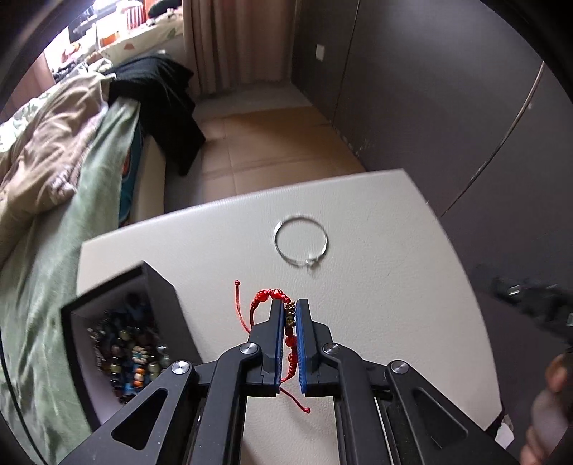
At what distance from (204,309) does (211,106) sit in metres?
1.394

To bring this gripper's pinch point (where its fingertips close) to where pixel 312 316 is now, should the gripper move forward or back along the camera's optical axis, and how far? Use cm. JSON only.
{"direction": "forward", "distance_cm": 4.7}

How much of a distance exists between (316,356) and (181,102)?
0.984 metres

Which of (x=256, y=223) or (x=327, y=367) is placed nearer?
(x=327, y=367)

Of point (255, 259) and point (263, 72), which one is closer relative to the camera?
point (255, 259)

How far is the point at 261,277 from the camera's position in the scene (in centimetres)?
19.1

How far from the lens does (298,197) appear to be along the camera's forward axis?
0.758 feet

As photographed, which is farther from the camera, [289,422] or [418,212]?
[418,212]

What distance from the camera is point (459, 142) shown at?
1.318 feet

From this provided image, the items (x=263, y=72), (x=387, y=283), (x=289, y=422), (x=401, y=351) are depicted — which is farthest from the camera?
(x=263, y=72)

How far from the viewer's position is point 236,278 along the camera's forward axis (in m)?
0.189

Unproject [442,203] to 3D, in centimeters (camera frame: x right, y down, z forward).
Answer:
(46.4, -13.4, 53.4)

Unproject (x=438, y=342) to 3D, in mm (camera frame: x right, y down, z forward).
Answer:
(147, 93, 165)

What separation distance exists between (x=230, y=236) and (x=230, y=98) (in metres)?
1.389

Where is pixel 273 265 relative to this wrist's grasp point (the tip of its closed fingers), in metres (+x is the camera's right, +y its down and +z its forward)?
(-0.013, -0.019, 0.066)

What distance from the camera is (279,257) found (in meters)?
0.200

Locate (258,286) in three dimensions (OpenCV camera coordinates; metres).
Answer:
(-0.026, 0.033, 0.187)

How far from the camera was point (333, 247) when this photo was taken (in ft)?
0.681

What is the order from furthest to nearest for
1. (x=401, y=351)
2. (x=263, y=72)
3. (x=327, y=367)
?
1. (x=263, y=72)
2. (x=401, y=351)
3. (x=327, y=367)

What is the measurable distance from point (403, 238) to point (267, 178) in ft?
2.297

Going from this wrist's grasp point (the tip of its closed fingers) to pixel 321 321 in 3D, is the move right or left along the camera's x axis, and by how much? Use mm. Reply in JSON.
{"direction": "right", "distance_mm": 28}

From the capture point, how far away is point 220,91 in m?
1.154

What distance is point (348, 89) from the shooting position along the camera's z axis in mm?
774

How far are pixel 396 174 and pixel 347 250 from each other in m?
0.142

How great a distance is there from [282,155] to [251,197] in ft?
2.485

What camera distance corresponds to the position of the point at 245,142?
36.76 inches

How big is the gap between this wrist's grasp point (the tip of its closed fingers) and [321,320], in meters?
0.060
